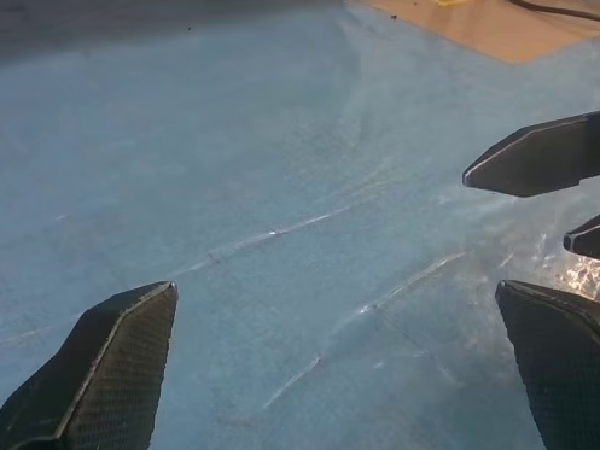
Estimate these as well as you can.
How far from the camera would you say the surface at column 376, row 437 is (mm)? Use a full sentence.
In this image, the depth of the surface at column 376, row 437 is roughly 157 mm.
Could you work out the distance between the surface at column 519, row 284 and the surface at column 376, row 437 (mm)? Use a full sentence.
The estimated distance from the surface at column 376, row 437 to the surface at column 519, row 284 is 86 mm.
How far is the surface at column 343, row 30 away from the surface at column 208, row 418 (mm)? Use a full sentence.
The surface at column 208, row 418 lies at a distance from the surface at column 343, row 30 of about 438 mm.
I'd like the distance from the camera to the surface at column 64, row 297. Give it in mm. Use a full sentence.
The z-distance from the camera to the surface at column 64, row 297 is 184 mm.
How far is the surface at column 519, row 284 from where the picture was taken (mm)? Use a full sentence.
Along the camera's viewing axis, the surface at column 519, row 284 is 99 mm out.
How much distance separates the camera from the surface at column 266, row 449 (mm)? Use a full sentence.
Along the camera's viewing axis, the surface at column 266, row 449 is 148 mm out.
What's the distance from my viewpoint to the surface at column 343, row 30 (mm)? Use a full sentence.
The surface at column 343, row 30 sits 495 mm from the camera.
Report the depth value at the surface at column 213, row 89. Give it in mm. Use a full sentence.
Relative to the camera, the surface at column 213, row 89 sits at a depth of 353 mm.
